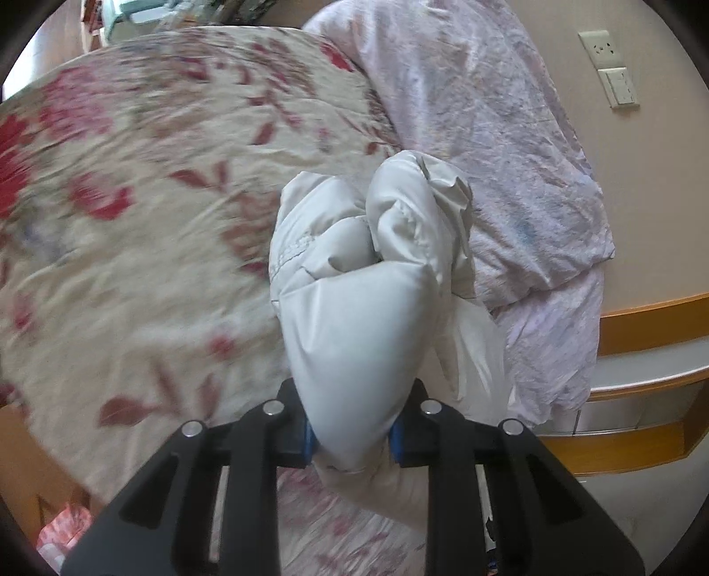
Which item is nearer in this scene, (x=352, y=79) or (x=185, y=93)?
(x=185, y=93)

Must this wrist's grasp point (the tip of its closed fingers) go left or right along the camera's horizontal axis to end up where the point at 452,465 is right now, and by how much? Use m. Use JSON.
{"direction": "right", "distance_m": 0.025}

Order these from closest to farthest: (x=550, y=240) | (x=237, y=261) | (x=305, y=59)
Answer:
1. (x=237, y=261)
2. (x=305, y=59)
3. (x=550, y=240)

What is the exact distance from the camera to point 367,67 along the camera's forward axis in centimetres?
30.4

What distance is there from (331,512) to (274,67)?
468mm

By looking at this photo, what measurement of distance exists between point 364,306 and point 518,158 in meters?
0.439

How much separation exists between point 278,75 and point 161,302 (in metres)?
0.252

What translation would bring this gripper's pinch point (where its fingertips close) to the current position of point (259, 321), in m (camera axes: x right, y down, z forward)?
(-0.068, -0.012, 0.058)

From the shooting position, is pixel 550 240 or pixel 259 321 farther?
pixel 550 240

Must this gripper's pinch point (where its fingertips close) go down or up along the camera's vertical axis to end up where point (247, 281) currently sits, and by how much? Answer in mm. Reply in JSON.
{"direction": "up", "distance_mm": 41}

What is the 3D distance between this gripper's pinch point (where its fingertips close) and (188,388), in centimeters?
11.0

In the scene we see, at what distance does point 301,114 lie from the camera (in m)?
0.237

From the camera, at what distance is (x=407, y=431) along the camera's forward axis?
0.240 ft

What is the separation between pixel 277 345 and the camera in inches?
7.79

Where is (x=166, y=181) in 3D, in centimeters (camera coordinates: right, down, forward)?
(-12.7, -7.3, 14.2)

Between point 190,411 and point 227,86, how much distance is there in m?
0.263

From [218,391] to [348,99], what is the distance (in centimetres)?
36.0

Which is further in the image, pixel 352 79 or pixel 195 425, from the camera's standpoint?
pixel 352 79

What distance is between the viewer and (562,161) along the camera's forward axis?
32.6 cm

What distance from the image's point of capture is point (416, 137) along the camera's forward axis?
0.347m

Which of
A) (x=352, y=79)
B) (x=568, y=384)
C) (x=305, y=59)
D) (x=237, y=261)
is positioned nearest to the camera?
(x=237, y=261)

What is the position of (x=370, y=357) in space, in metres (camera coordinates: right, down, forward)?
(0.005, 0.018, 0.073)

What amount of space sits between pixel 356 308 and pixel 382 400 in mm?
29

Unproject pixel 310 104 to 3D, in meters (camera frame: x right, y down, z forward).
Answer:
(-0.047, -0.204, 0.246)

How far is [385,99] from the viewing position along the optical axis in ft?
1.081

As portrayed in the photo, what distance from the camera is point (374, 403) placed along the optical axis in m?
0.075

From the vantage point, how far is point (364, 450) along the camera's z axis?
0.254 ft
